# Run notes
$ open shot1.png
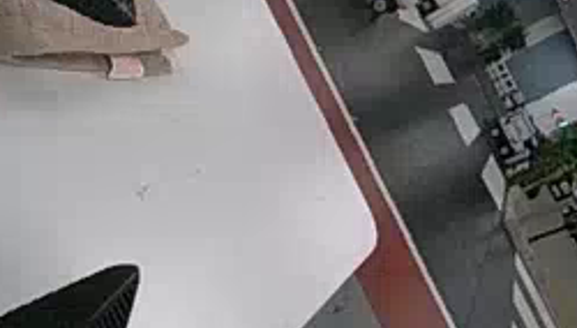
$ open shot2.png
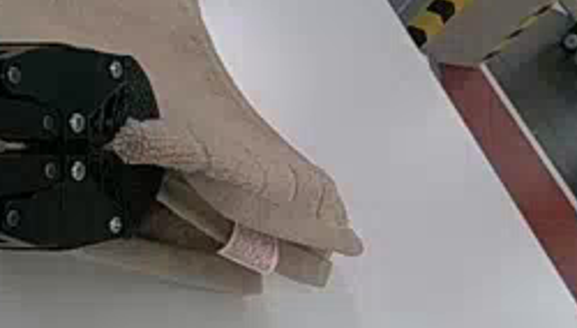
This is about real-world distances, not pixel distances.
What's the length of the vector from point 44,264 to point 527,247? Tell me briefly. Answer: distance from point 44,264 to point 527,247 is roughly 0.41 meters
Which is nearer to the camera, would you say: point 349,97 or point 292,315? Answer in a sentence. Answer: Out of point 349,97 and point 292,315, closest to the camera is point 292,315.
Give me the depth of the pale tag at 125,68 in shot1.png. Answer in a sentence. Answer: In camera coordinates, the pale tag at 125,68 in shot1.png has a depth of 0.36 meters.
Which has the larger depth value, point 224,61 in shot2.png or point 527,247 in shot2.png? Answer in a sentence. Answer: In terms of distance to the camera, between point 224,61 in shot2.png and point 527,247 in shot2.png the larger belongs to point 527,247 in shot2.png.
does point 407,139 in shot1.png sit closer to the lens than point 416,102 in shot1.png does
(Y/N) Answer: Y
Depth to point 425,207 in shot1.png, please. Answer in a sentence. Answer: From where the picture was taken, point 425,207 in shot1.png is about 3.91 meters away.
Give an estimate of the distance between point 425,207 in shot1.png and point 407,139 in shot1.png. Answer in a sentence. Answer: The real-world distance between point 425,207 in shot1.png and point 407,139 in shot1.png is approximately 0.67 meters.
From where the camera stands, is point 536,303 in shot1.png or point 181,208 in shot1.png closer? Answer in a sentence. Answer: Of point 181,208 in shot1.png and point 536,303 in shot1.png, the one nearer the lens is point 181,208 in shot1.png.
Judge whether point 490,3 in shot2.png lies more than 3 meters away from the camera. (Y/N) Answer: N
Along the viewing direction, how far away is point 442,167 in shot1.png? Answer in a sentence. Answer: From the lens, point 442,167 in shot1.png is about 4.88 meters away.
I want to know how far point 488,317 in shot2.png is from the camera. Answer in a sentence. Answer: Point 488,317 in shot2.png has a depth from the camera of 0.38 meters.
